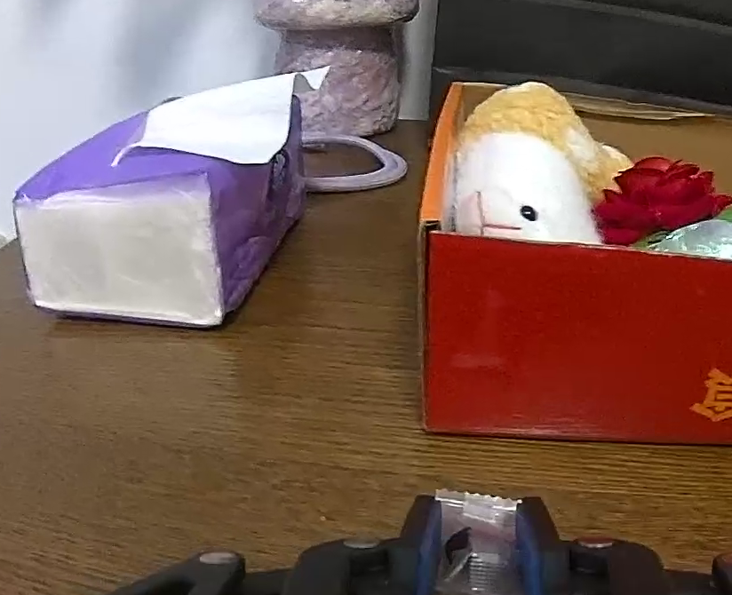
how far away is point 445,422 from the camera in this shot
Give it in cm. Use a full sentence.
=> The estimated depth of point 445,422 from the camera is 20.8 cm.
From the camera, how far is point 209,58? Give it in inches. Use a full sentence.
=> Point 209,58 appears at a camera distance of 24.9 in.
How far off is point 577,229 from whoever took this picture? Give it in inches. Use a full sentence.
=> From the lens, point 577,229 is about 9.2 in away.
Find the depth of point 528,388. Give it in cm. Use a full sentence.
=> Point 528,388 sits 19.5 cm from the camera.
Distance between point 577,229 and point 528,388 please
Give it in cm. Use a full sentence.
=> The Euclidean distance from point 577,229 to point 528,388 measures 7.1 cm.
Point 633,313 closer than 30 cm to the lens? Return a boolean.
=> True
